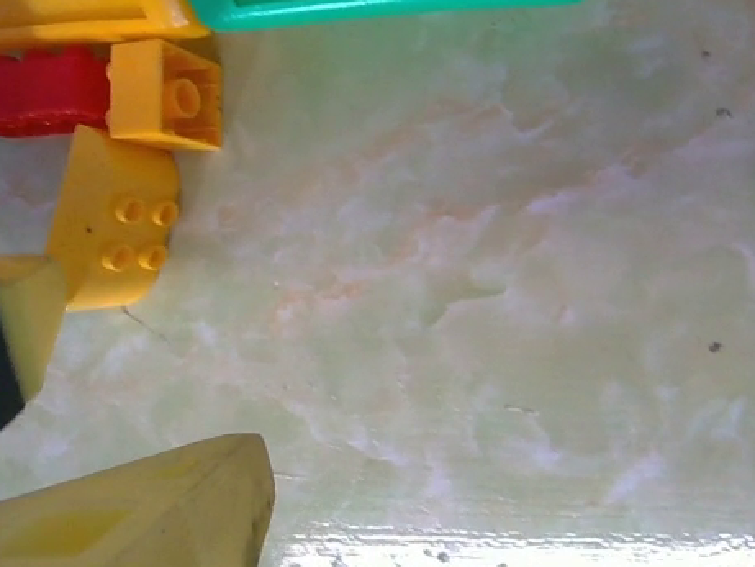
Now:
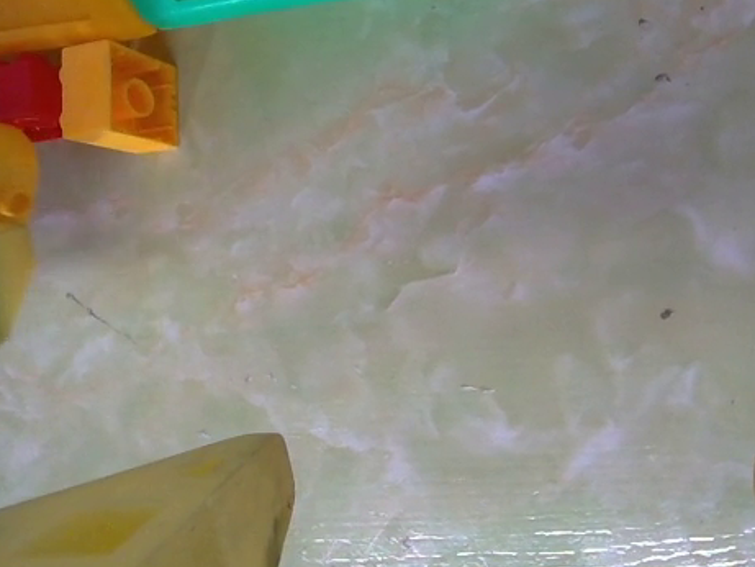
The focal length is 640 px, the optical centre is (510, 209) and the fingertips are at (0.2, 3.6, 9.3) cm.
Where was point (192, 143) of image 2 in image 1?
[236, 145]
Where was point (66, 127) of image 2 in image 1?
[112, 124]
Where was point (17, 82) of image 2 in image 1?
[62, 75]
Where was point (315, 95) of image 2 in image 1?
[366, 106]
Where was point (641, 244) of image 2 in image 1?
[693, 278]
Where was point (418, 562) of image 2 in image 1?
out of view
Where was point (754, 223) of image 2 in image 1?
out of view
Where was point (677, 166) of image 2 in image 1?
[734, 202]
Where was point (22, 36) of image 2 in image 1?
[74, 30]
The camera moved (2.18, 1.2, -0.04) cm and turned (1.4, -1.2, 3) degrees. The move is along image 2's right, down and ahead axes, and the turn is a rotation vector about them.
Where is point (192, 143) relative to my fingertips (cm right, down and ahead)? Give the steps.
In image 1: (236, 145)
Lens distortion: small
Without the rotation = (236, 145) rotated by (-1.4, 1.2, -3) degrees = (250, 175)
Parallax in x = 250 - 192 = 58 px
Pixels from centre = 250 - 510 = -260 px
Depth = (focal length * move right - pixels from centre * move ahead) / parallax = (640 * 2.18 - (-260) * (-0.04)) / 58 = (1395.2 - 10.4) / 58 = 1384.8 / 58 = 23.9 cm
Right of the camera = (x - centre x) * depth / focal length = (192 - 510) * 23.9 / 640 = -11.9 cm
Down from the camera = (y - centre y) * depth / focal length = (143 - 209) * 23.9 / 640 = -2.5 cm
From the fingertips = (right, down, depth) - fingertips = (-11.9, -2.5, 23.9) - (0.2, 3.6, 9.3) = (-12.1, -6.1, 14.6) cm
Between the fingers? no
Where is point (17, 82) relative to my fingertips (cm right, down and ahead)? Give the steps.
In image 1: (62, 75)
Lens distortion: small
Without the rotation = (62, 75) rotated by (-1.4, 1.2, -3) degrees = (78, 116)
Parallax in x = 78 - 17 = 61 px
Pixels from centre = 78 - 510 = -432 px
Depth = (focal length * move right - pixels from centre * move ahead) / parallax = (640 * 2.18 - (-432) * (-0.04)) / 61 = (1395.2 - 17.28) / 61 = 1377.92 / 61 = 22.6 cm
Right of the camera: about -17.7 cm
Down from the camera: about -4.5 cm
From the fingertips = (right, down, depth) - fingertips = (-17.7, -4.5, 22.6) - (0.2, 3.6, 9.3) = (-17.9, -8.1, 13.3) cm
Between the fingers? no
